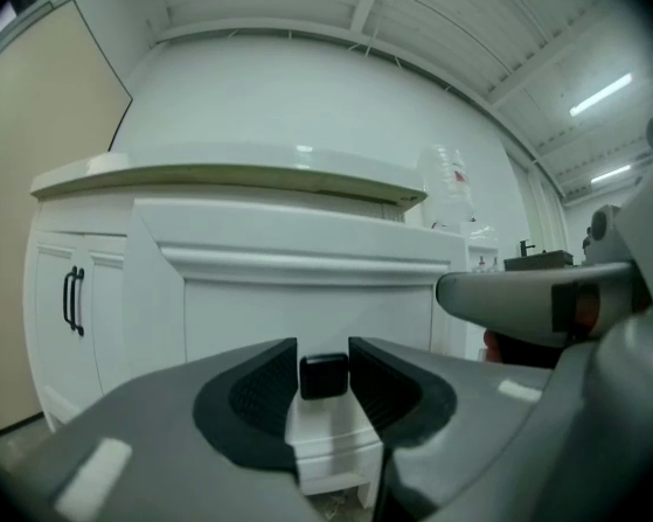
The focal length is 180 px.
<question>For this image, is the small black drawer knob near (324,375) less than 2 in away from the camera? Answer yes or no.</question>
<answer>No</answer>
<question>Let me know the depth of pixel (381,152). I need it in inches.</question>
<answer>34.0</answer>
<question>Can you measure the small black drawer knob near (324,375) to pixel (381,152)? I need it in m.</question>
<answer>1.071</answer>
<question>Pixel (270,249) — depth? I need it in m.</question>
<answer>0.101</answer>
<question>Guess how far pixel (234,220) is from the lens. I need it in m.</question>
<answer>0.097</answer>
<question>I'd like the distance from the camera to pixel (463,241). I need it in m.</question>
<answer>0.137</answer>
